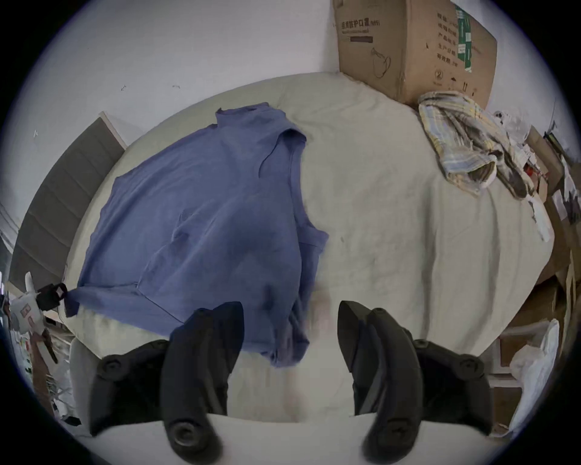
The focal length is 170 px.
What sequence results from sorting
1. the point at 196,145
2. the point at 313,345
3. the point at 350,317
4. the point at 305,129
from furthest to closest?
1. the point at 196,145
2. the point at 305,129
3. the point at 313,345
4. the point at 350,317

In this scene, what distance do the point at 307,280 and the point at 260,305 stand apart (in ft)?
0.197

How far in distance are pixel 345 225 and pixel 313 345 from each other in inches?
5.05

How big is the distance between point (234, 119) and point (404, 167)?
42.5 cm

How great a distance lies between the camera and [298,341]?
15.1 centimetres

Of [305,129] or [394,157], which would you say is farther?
[305,129]

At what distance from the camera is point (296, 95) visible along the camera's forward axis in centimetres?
42.2

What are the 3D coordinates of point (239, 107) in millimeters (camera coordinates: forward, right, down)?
(418, -155, -379)

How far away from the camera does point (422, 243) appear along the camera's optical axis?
0.158 metres

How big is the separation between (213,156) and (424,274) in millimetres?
390

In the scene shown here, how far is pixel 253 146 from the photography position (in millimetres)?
285

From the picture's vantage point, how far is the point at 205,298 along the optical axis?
186 millimetres

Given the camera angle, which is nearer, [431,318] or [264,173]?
[431,318]

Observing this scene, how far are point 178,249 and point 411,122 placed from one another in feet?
1.791

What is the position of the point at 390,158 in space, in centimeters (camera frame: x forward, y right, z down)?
(23.0, 16.1, -12.0)

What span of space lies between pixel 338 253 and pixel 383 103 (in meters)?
0.485

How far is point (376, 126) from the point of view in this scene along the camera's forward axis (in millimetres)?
282

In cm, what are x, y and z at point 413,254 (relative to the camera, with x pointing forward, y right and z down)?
(15.5, 13.3, 2.4)

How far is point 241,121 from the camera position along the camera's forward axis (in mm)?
368

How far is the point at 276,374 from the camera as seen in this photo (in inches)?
4.77

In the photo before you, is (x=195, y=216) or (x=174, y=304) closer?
(x=174, y=304)

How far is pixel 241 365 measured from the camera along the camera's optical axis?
0.128 meters

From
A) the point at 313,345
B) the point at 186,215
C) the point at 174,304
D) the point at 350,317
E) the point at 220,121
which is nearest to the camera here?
the point at 350,317
